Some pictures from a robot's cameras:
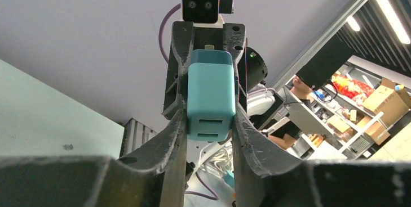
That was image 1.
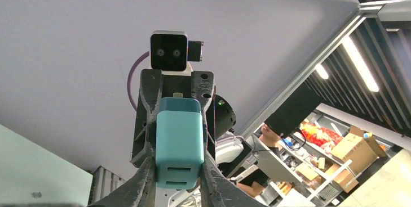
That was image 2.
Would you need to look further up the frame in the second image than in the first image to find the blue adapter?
no

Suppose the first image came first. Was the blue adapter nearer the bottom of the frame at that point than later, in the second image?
no

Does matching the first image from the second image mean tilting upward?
no

